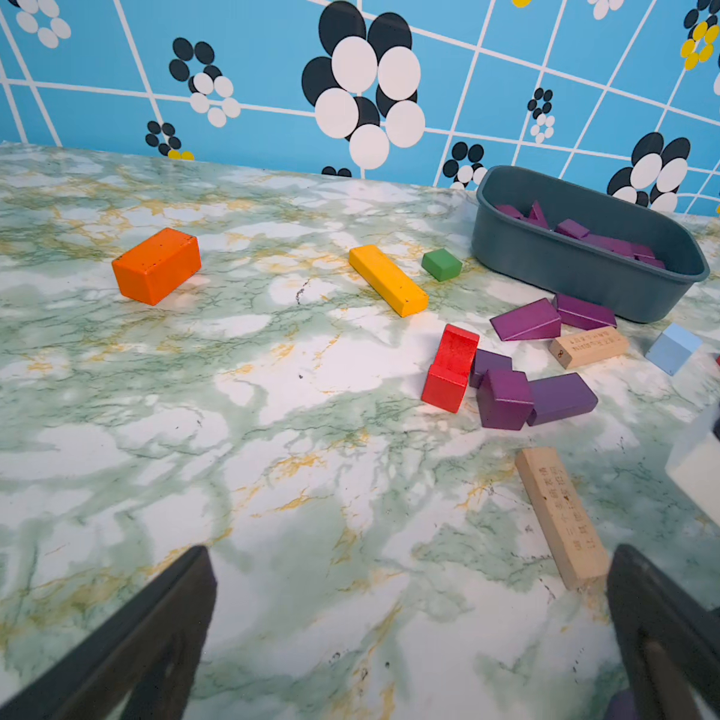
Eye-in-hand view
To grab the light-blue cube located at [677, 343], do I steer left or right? right
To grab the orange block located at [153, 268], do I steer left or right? left
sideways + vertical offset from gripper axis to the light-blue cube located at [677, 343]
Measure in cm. right by 24.8, down by 8.2
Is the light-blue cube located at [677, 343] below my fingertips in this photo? no
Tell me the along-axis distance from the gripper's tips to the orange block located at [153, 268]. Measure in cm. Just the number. 22.9
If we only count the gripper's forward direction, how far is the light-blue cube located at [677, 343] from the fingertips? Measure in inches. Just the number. 10.3
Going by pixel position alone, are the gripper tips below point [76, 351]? yes
